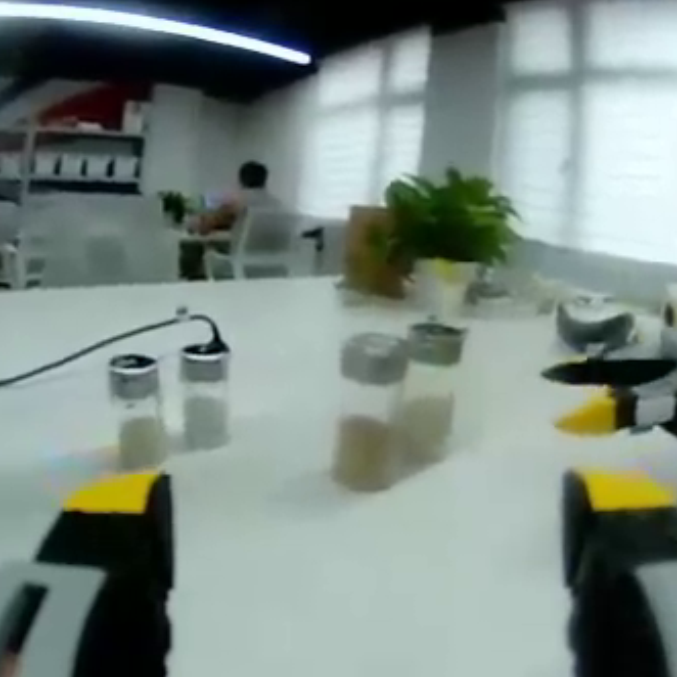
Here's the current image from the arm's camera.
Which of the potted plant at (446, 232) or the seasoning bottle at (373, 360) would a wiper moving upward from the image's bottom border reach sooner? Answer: the seasoning bottle
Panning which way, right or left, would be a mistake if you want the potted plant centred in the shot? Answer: left
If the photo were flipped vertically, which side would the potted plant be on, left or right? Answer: right
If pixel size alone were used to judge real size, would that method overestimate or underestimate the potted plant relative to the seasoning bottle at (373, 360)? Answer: underestimate
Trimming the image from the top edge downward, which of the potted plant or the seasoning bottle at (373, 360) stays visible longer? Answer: the seasoning bottle
